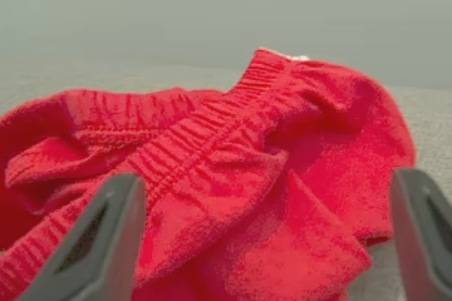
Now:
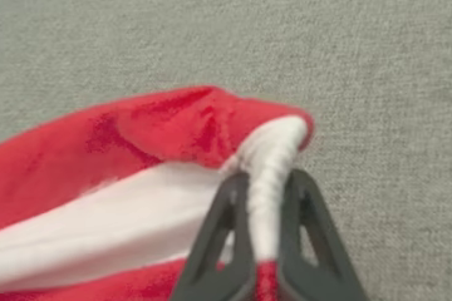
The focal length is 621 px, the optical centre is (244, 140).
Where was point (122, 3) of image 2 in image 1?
hidden
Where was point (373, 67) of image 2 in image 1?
hidden
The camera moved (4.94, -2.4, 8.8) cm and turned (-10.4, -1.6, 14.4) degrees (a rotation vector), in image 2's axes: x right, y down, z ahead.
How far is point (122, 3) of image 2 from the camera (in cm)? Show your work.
In image 1: hidden, so can't triangulate
Depth by eye ≈ 28.2 cm
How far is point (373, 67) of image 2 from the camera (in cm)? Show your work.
In image 1: hidden, so can't triangulate
Depth by eye ≈ 18.8 cm
